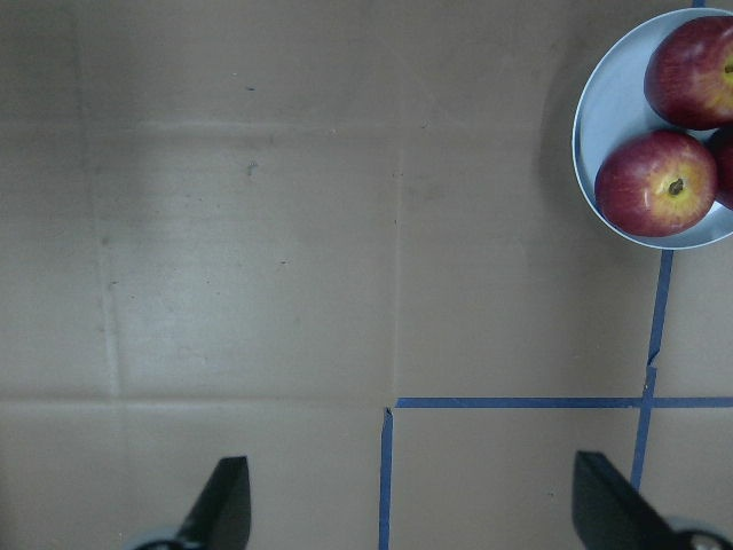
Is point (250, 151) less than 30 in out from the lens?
Yes
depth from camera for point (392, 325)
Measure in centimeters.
About 46.5 cm
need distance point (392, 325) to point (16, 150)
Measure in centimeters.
About 33.8 cm
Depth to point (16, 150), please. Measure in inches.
About 16.7 in
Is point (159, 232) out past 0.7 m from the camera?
No
